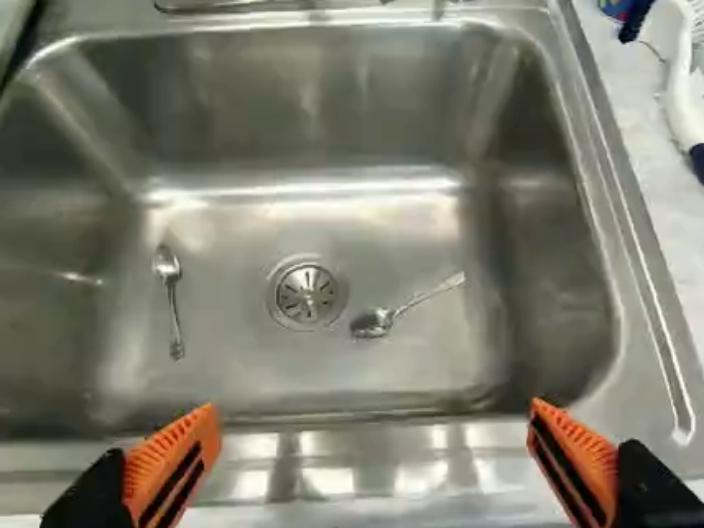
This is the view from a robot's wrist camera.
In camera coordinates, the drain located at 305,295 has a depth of 53.8 cm.
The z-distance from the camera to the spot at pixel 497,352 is 45.9 cm.
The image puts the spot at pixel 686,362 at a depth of 26.3 cm.
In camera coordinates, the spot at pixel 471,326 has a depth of 49.0 cm.
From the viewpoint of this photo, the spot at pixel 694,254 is 30.3 cm away.
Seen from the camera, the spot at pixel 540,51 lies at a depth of 41.8 cm.
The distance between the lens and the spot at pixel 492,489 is 23.7 cm.
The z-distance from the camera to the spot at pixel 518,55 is 43.5 cm.
